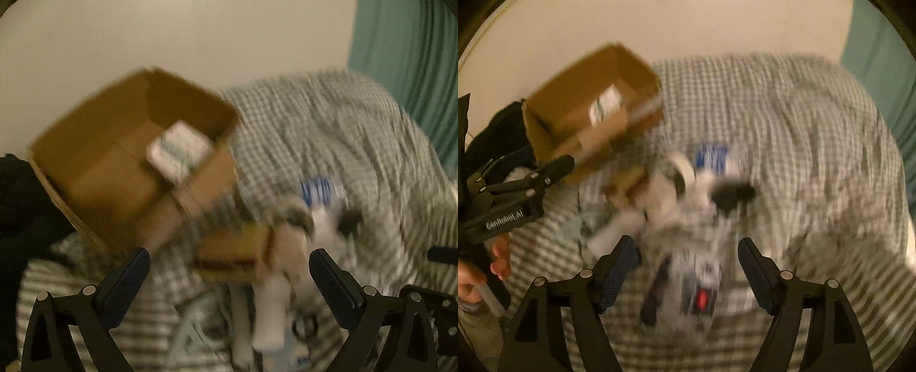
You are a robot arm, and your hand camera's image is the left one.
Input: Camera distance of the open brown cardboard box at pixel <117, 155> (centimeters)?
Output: From the viewpoint of this photo, the open brown cardboard box at pixel <117, 155> is 33.8 centimeters away.
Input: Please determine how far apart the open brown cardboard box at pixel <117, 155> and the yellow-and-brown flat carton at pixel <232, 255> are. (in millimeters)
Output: The distance separating the open brown cardboard box at pixel <117, 155> and the yellow-and-brown flat carton at pixel <232, 255> is roughly 296 millimeters.
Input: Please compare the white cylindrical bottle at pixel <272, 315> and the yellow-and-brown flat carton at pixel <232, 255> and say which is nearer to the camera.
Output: Comparing the white cylindrical bottle at pixel <272, 315> with the yellow-and-brown flat carton at pixel <232, 255>, the nearer to the camera is the white cylindrical bottle.
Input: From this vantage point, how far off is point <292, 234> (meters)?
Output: The z-distance from the camera to point <292, 234> is 0.234 meters.
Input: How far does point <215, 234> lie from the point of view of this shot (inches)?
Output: From where the picture was taken, point <215, 234> is about 11.2 inches away.
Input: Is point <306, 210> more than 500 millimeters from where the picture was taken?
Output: No.
